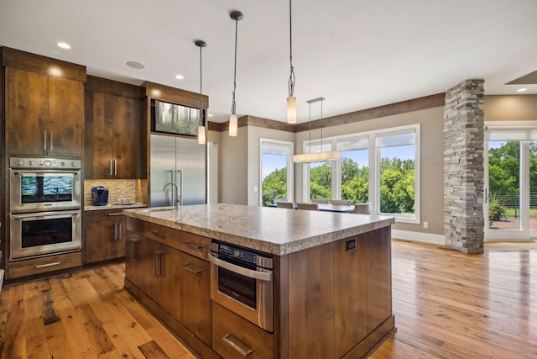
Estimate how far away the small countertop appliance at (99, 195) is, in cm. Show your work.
Edges: (99, 185), (99, 205)
Actual span ≈ 31.0 cm
Span in pixels = 205 − 185 = 20 px
Focal length ≈ 270 px
Distance from the camera = focal length × actual span ÷ span in pixels = 270 × 31.0 ÷ 20 = 418.5 cm
